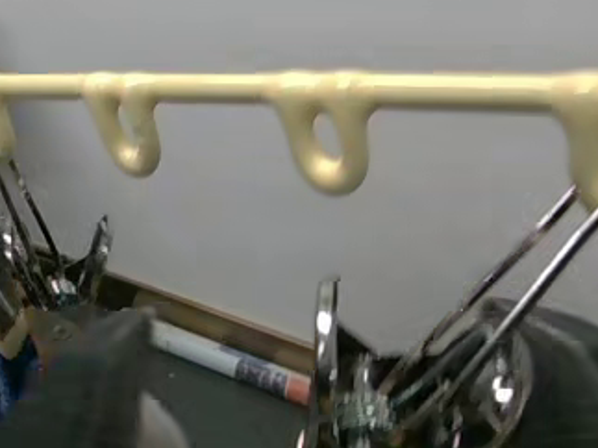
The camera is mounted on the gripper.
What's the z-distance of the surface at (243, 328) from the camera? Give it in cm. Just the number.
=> 116.5
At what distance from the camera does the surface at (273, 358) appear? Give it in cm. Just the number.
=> 116.2
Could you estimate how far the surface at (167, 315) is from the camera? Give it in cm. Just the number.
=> 123.1
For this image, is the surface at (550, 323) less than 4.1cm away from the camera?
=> no
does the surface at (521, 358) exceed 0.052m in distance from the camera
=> yes
